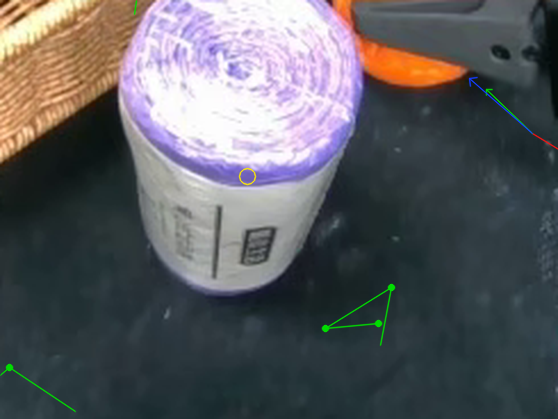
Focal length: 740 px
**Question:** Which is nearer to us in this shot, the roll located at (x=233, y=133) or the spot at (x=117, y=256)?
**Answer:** The roll located at (x=233, y=133)

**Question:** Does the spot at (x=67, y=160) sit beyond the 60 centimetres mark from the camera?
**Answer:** No

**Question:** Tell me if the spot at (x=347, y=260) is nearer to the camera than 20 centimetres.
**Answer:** No

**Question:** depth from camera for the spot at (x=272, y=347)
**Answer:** 28.3 centimetres

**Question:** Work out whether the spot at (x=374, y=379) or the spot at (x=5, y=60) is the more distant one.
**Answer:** The spot at (x=374, y=379)

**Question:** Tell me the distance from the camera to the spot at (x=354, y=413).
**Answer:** 27.8 centimetres

